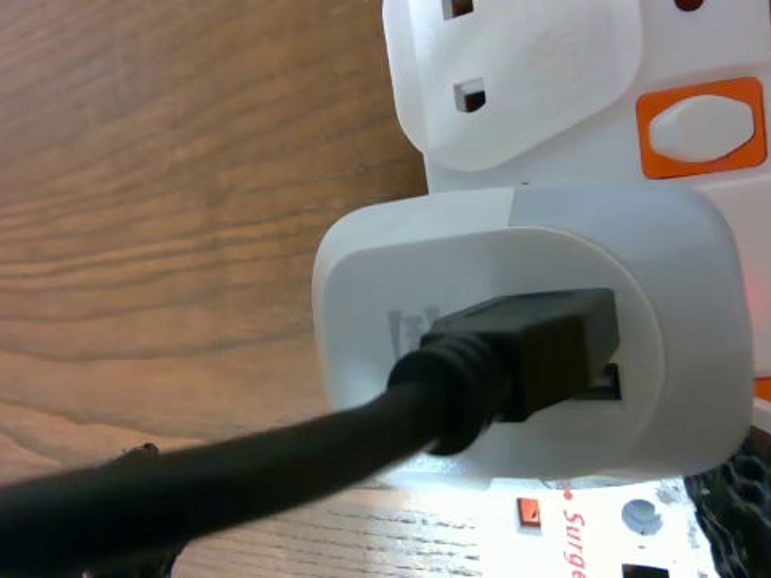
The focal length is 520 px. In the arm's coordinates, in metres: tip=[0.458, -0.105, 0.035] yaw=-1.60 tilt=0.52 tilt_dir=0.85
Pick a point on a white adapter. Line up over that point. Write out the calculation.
White adapter: pixel (561, 249)
Spot straight below the gripper: (486, 398)
Offset right in the image ≈ 0.026 m
Offset up in the image ≈ 0.043 m
Image right, in the arm's axes = (cos(yaw), sin(yaw)) = (cos(-1.60), sin(-1.60)) = (-0.029, -1.000)
Image up, in the arm's axes = (-sin(yaw), cos(yaw)) = (1.000, -0.029)
Move = offset right * image right + offset up * image up = 0.026 * (-0.029, -1.000) + 0.043 * (1.000, -0.029) = (0.042, -0.027) m
New position = tip + move = (0.458, -0.105) + (0.042, -0.027) = (0.500, -0.132) m
Length of the move = sqrt(0.042^2 + (-0.027)^2) = 0.050 m
Already lined up (within 0.02 m)? 0.050 >= 0.02, so no
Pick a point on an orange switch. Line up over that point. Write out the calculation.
Orange switch: pixel (701, 130)
Spot straight below the gripper: (486, 398)
Offset right in the image ≈ 0.045 m
Offset up in the image ≈ 0.063 m
Image right, in the arm's axes = (cos(yaw), sin(yaw)) = (cos(-1.60), sin(-1.60)) = (-0.029, -1.000)
Image up, in the arm's axes = (-sin(yaw), cos(yaw)) = (1.000, -0.029)
Move = offset right * image right + offset up * image up = 0.045 * (-0.029, -1.000) + 0.063 * (1.000, -0.029) = (0.062, -0.047) m
New position = tip + move = (0.458, -0.105) + (0.062, -0.047) = (0.520, -0.152) m
Length of the move = sqrt(0.062^2 + (-0.047)^2) = 0.078 m
Already lined up (within 0.02 m)? 0.078 >= 0.02, so no
